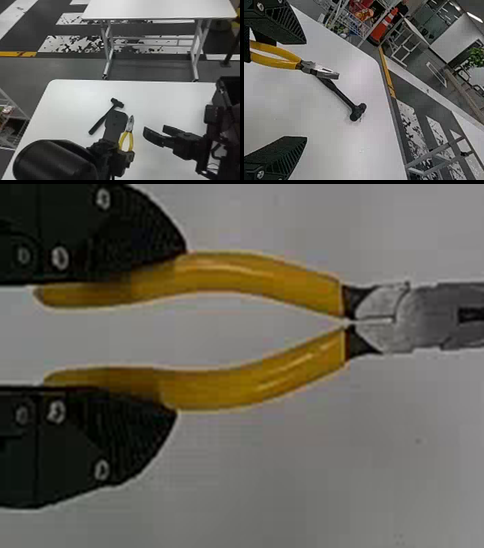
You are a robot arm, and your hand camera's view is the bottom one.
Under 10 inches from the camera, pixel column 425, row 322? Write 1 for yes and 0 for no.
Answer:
1
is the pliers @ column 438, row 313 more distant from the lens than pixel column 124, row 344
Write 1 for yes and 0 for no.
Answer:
0
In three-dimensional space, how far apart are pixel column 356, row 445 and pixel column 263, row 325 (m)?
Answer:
0.083 meters
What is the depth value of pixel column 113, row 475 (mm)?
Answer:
163 millimeters
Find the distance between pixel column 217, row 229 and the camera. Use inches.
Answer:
11.8 inches
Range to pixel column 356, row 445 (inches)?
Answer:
12.6 inches
